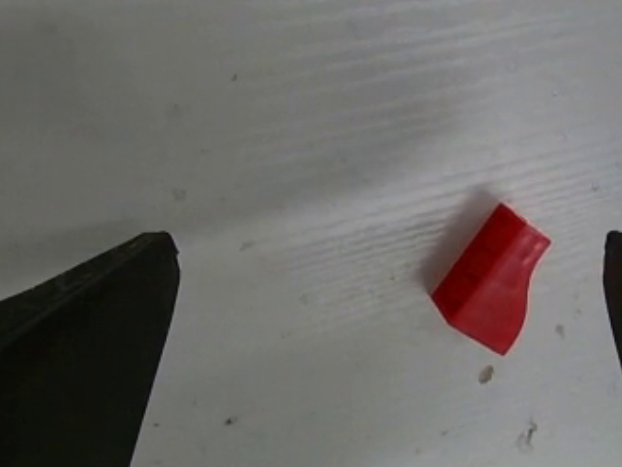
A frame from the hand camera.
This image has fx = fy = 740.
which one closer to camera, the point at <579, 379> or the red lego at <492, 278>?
red lego at <492, 278>
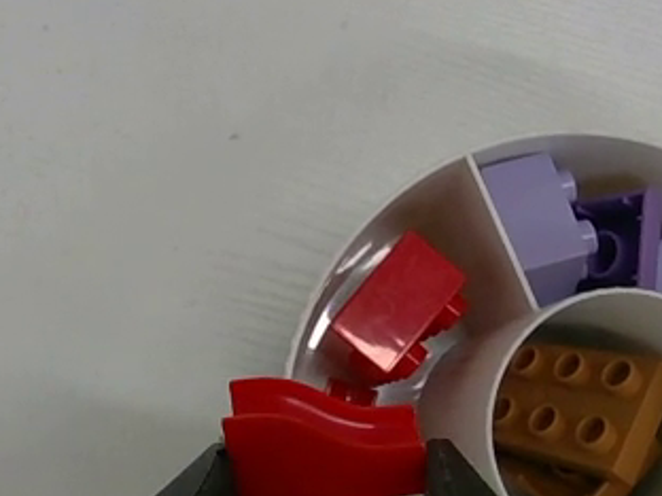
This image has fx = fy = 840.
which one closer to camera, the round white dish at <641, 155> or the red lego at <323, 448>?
red lego
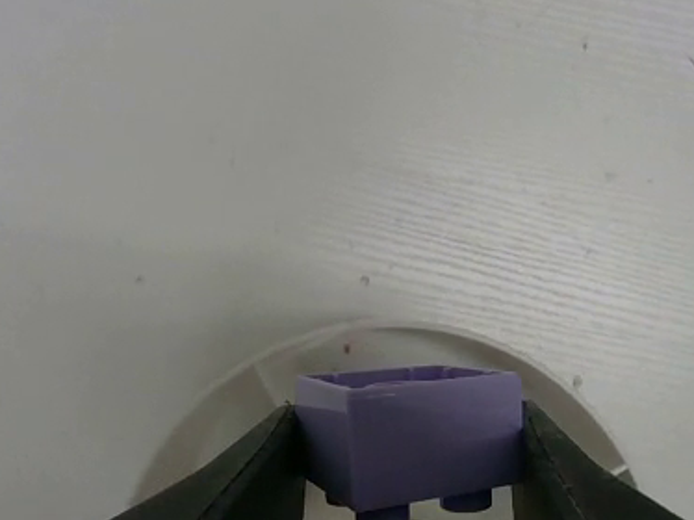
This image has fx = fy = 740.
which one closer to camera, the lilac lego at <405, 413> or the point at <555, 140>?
lilac lego at <405, 413>
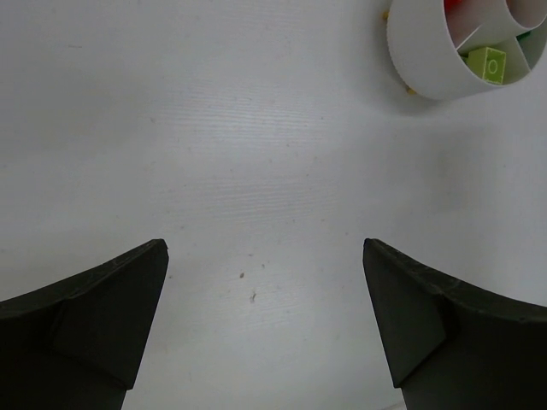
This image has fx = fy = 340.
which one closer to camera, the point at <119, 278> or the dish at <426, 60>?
point at <119, 278>
